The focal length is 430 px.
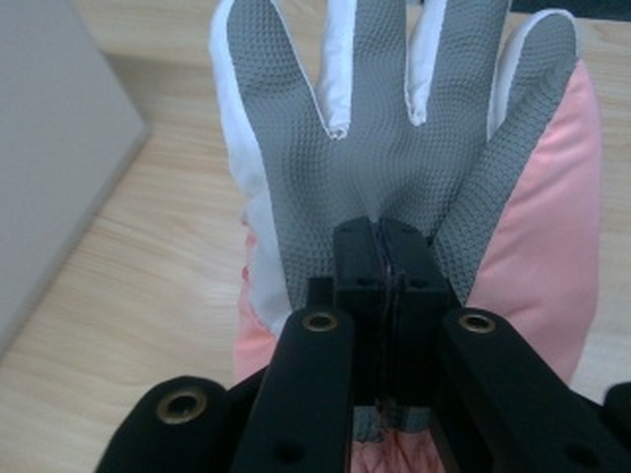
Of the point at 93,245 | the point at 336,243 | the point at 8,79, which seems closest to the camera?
the point at 336,243

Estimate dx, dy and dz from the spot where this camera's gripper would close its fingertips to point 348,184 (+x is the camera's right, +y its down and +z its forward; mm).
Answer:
(-3, -22, 14)

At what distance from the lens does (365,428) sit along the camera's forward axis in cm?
8.8

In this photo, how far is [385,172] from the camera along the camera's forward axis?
0.422 feet

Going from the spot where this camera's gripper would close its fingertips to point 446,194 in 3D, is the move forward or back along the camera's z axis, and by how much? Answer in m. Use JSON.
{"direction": "forward", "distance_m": 0.020}

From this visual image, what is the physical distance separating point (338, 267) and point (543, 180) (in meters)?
0.070

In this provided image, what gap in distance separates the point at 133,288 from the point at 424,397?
21.2 centimetres

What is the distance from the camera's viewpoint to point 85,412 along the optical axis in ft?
0.711

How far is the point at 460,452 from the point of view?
0.066m

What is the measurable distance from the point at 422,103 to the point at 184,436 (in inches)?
4.73

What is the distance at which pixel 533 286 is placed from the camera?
0.394 feet

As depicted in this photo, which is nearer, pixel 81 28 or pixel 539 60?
pixel 539 60

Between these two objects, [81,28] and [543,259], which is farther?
[81,28]

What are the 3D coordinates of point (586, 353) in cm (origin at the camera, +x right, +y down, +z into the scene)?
(13.1, 5.7, 20.1)

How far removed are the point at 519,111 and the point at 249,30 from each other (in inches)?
3.23

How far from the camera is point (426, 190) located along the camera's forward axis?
0.428 feet

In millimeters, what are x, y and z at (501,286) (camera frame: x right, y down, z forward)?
(52, 14, 117)

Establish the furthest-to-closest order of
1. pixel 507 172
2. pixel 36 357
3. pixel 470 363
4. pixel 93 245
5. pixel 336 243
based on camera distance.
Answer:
pixel 93 245 > pixel 36 357 > pixel 507 172 > pixel 336 243 > pixel 470 363

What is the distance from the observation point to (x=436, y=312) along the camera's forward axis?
7.6cm

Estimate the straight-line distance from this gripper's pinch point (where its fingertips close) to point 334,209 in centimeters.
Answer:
1.9

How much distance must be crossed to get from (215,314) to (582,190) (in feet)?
0.602

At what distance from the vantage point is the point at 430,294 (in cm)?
7.6

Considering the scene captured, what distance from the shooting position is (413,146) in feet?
0.436

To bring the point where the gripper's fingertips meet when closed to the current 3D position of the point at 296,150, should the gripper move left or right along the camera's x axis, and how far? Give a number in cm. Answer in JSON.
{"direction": "left", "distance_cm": 1.8}

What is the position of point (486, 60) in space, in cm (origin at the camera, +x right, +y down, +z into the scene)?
(5.6, -5.8, 13.7)

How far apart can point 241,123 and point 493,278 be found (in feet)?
0.272

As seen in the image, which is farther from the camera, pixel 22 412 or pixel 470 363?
pixel 22 412
